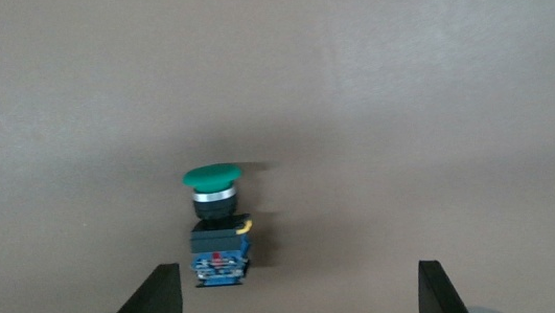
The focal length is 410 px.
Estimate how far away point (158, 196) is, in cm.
29.5
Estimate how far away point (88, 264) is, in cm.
29.9
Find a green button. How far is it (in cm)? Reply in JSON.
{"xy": [213, 178], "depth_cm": 26.0}
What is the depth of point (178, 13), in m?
0.284
